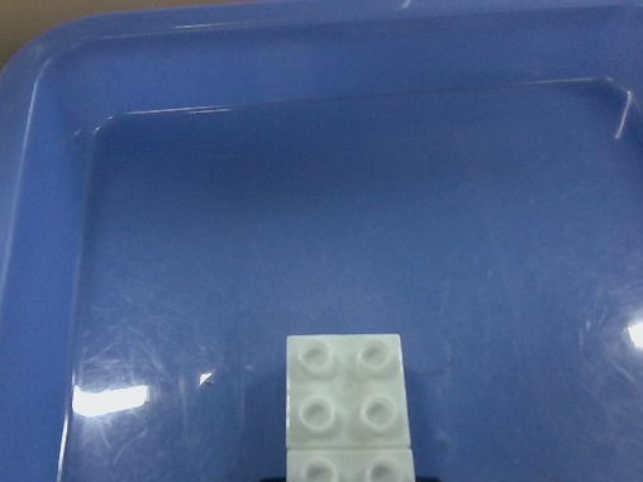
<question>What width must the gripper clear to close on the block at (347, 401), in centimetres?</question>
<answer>roughly 3.2cm</answer>
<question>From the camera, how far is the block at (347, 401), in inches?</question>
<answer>roughly 6.1in</answer>
